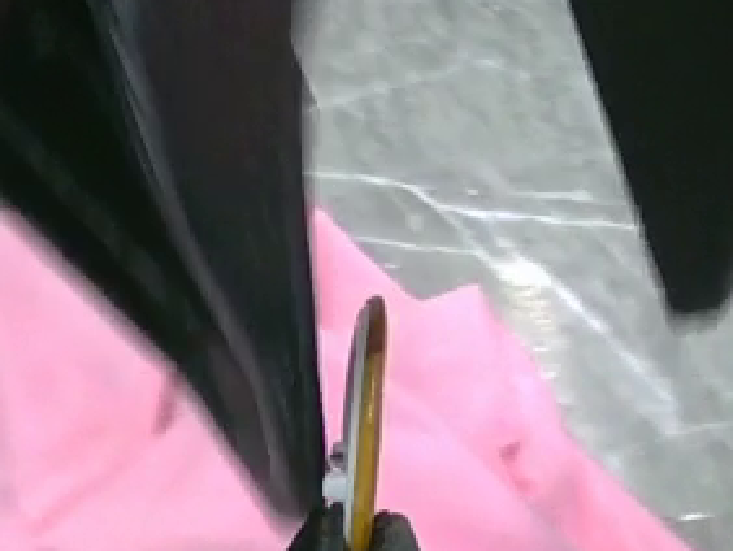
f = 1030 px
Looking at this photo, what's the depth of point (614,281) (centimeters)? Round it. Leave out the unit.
43
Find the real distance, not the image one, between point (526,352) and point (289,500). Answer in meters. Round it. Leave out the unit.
0.29
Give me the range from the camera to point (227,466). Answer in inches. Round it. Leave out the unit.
13
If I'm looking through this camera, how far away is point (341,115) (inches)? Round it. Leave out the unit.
19
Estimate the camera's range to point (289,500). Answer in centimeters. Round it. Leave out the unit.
15
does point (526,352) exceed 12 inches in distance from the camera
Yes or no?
Yes
